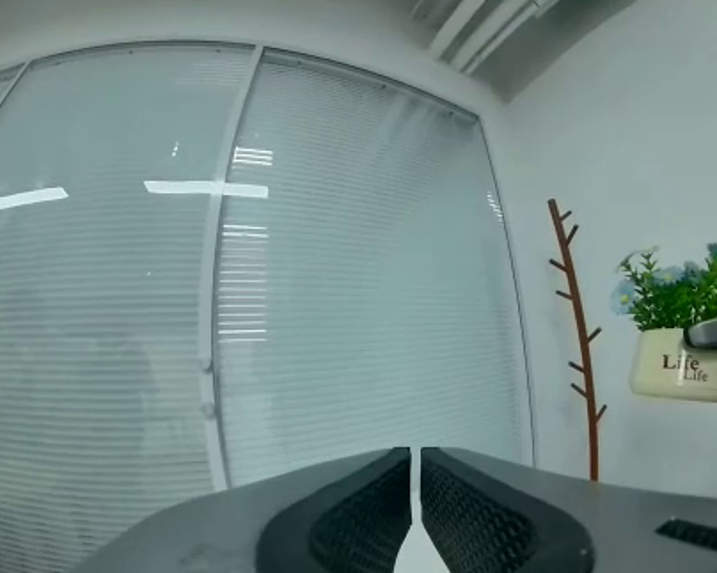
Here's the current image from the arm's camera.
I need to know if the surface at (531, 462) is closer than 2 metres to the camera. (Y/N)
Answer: Y.
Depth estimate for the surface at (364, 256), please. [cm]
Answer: Around 73.9 centimetres.
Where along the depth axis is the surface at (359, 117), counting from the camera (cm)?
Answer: Around 85.2 centimetres.
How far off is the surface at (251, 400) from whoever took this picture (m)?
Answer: Around 0.568 metres.
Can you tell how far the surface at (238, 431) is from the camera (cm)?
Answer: Around 54.1 centimetres.
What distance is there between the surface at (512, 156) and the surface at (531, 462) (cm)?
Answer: Around 137.4 centimetres.
